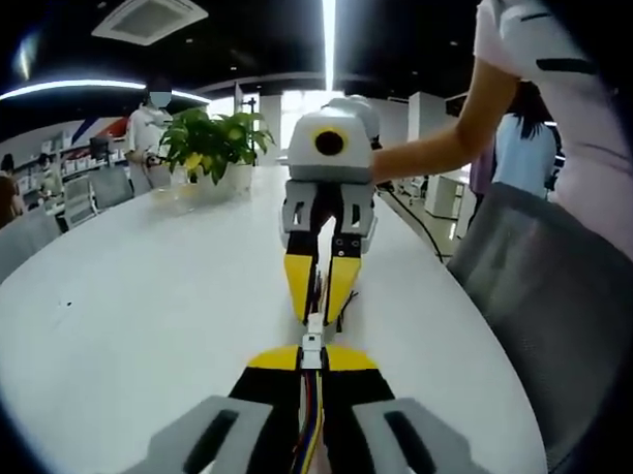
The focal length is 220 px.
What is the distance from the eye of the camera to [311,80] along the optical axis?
4.165 metres

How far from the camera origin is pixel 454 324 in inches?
7.81

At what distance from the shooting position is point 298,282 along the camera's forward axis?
5.75 inches

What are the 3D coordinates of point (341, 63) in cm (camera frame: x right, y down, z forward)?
(50.1, -340.5, 326.0)

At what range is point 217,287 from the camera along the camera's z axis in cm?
25.4

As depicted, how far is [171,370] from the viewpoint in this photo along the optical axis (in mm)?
133

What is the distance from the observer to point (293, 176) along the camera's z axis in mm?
196

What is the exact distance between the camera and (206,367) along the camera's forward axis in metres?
0.146

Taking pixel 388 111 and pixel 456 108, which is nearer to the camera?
pixel 456 108

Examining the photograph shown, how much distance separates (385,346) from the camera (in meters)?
0.180

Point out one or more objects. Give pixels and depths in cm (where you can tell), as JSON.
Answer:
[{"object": "potted plant", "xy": [214, 144], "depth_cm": 54.3}, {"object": "grey mesh chair", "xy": [545, 297]}, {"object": "small white plug", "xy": [312, 341], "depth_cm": 11.5}, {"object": "cable", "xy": [309, 443]}, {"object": "white table", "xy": [141, 318], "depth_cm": 17.9}]

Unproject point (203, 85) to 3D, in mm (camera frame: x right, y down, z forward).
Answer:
(-2694, -3691, 3787)

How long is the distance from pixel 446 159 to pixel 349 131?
25.3 cm

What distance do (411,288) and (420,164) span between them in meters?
0.195

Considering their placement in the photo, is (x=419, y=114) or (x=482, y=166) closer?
(x=482, y=166)

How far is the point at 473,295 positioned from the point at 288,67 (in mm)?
5082

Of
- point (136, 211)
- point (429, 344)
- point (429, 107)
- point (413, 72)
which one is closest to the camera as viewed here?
point (429, 344)

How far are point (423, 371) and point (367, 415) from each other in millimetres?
143
